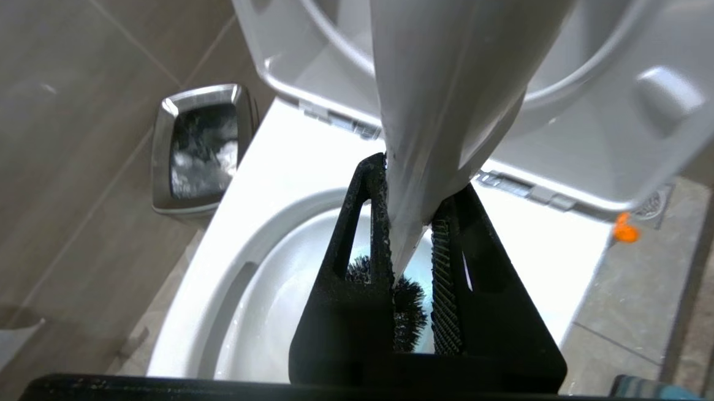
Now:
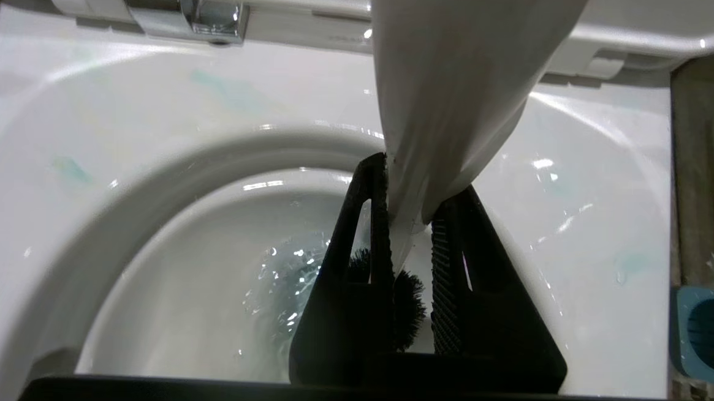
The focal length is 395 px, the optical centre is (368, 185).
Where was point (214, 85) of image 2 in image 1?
[356, 157]
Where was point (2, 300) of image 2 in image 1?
[244, 230]
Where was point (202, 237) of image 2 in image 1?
[327, 229]
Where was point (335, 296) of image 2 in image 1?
on the gripper
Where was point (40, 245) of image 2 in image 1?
[263, 211]
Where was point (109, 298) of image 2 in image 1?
[277, 245]
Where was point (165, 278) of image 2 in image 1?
[303, 245]
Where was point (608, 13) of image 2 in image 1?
[556, 177]
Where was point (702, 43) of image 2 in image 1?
[614, 205]
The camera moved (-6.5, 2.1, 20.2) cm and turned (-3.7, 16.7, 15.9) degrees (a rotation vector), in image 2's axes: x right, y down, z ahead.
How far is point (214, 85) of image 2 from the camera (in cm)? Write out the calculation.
Same point in image 1: (356, 157)
Lens distortion: small
Without the rotation = (356, 157) rotated by (3.7, -16.7, -15.9) degrees = (226, 150)
Parallax in y = 150 - 85 = 65 px
Pixels from centre = 150 - 185 = -35 px
Depth = (focal length * move down - pixels from centre * move ahead) / parallax = (395 * 2.1 - (-35) * 20.2) / 65 = (829.5 - (-707)) / 65 = 1536.5 / 65 = 23.6 cm
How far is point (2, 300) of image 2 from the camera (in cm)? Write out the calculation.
Same point in image 1: (244, 230)
Lens distortion: small
Without the rotation = (244, 230) rotated by (3.7, -16.7, -15.9) degrees = (121, 263)
Parallax in x = 121 - 2 = 119 px
Pixels from centre = 121 - 368 = -247 px
Depth = (focal length * move right - pixels from centre * move ahead) / parallax = (395 * (-6.5) - (-247) * 20.2) / 119 = (-2567.5 - (-4989.4)) / 119 = 2421.9 / 119 = 20.4 cm
